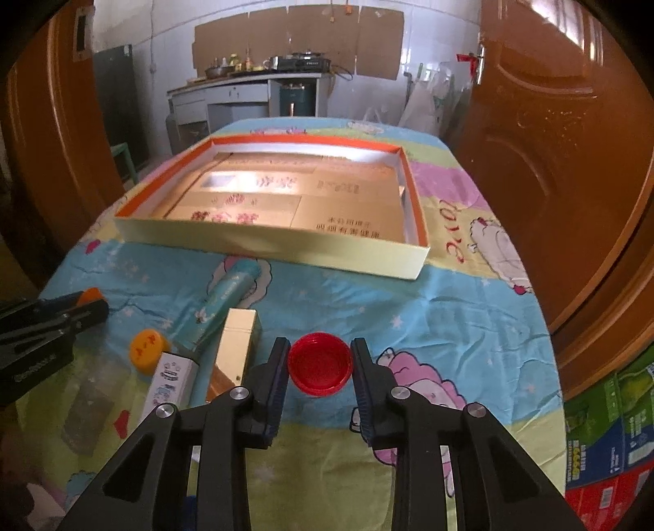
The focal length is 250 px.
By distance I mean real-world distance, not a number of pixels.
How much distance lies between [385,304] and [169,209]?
0.26 m

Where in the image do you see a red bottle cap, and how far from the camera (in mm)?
(320, 370), 109 mm

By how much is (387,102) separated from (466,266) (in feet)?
6.55

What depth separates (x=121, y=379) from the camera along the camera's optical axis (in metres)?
0.12

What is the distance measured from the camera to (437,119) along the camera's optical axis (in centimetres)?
110.1

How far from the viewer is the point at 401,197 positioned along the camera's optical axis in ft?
0.84

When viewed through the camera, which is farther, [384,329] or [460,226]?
[460,226]

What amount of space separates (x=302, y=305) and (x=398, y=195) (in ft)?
0.56

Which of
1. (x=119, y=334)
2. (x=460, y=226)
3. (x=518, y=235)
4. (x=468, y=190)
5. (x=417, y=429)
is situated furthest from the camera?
(x=518, y=235)

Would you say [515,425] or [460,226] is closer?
[515,425]

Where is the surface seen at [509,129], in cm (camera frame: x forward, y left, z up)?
(48.2, -54.8, 44.0)

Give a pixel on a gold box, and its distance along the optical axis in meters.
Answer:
(237, 347), 0.129 meters

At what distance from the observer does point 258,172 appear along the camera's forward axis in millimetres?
295

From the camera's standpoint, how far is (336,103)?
164.2 cm

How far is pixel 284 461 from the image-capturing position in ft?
0.34

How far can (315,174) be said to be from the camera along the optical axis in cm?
28.6

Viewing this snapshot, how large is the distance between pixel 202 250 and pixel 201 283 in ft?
0.13

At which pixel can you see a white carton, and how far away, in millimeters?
(170, 382), 117 millimeters

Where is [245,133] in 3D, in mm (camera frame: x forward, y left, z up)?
(455, 164, 311)

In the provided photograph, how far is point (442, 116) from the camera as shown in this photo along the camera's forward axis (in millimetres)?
1119
